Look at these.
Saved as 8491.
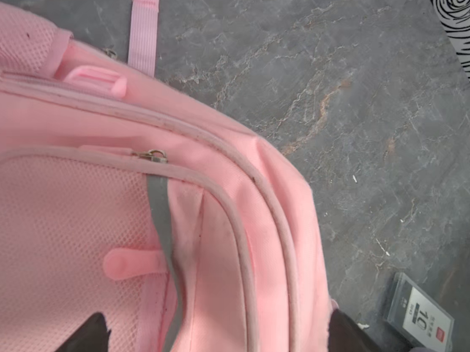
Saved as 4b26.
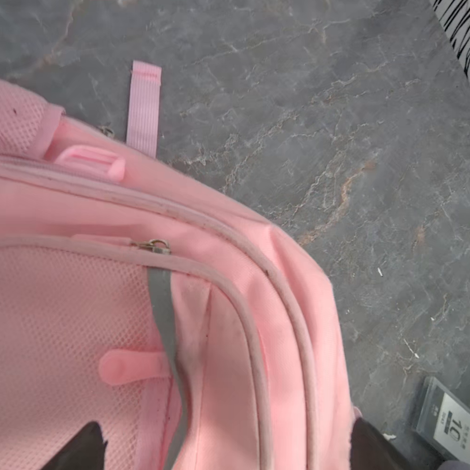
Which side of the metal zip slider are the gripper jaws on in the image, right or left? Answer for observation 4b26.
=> right
